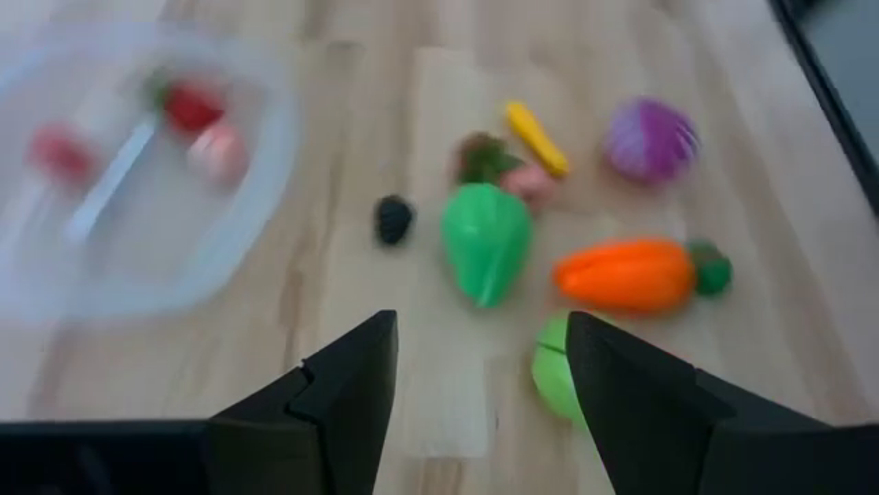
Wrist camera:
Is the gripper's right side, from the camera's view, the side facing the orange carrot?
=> yes
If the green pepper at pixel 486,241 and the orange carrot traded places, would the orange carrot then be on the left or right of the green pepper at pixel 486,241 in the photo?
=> left
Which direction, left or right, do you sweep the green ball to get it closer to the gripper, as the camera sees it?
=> left
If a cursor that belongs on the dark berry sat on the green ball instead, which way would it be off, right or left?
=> right
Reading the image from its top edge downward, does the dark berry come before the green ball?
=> yes
